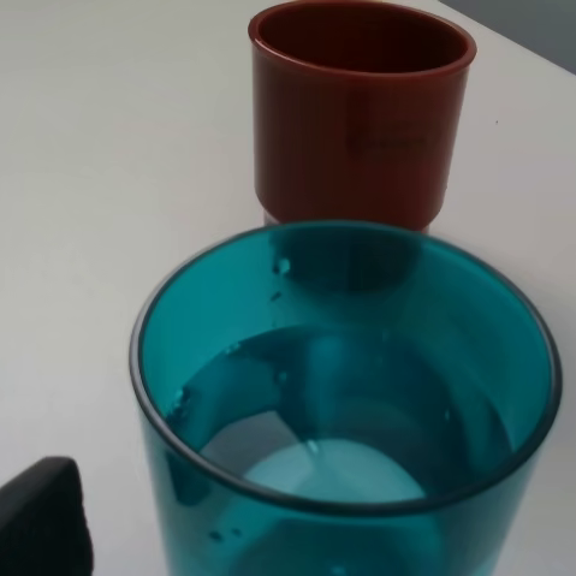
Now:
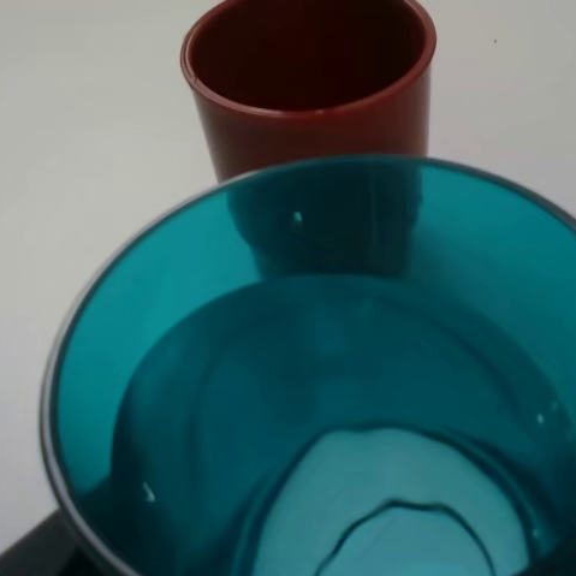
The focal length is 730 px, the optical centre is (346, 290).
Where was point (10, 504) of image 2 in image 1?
[3, 431]
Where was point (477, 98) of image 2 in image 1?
[489, 156]
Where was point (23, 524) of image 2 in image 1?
[15, 451]
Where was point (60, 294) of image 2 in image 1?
[79, 258]
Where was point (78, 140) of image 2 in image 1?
[111, 141]
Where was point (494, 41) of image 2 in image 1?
[504, 118]
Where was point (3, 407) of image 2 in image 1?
[7, 346]
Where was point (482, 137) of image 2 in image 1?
[494, 185]
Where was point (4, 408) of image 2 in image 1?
[8, 347]
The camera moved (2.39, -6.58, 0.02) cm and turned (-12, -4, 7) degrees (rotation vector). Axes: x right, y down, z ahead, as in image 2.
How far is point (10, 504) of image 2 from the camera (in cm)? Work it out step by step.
Match in image 1: (3, 431)
Lens distortion: small
Without the rotation = (3, 431) rotated by (12, 4, -7) degrees = (80, 310)
Shift in y = 310 − 504 = -194 px
Pixels from centre = 310 − 290 = 20 px
Depth = (focal length × move down − pixels from centre × move ahead) ÷ shift = (730 × (-6.58) − 20 × 0.02) ÷ (-194) = (-4803.4 − 0.4) ÷ (-194) = -4803.8 ÷ (-194) = 24.8 cm
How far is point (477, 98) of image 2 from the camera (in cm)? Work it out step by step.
Match in image 1: (489, 156)
Lens distortion: small
Without the rotation = (489, 156) rotated by (12, 4, -7) degrees = (525, -36)
Shift in y = -36 − 98 = -134 px
Pixels from centre = -36 − 290 = -326 px
Depth = (focal length × move down − pixels from centre × move ahead) ÷ shift = (730 × (-6.58) − (-326) × 0.02) ÷ (-134) = (-4803.4 − (-6.52)) ÷ (-134) = -4796.88 ÷ (-134) = 35.8 cm
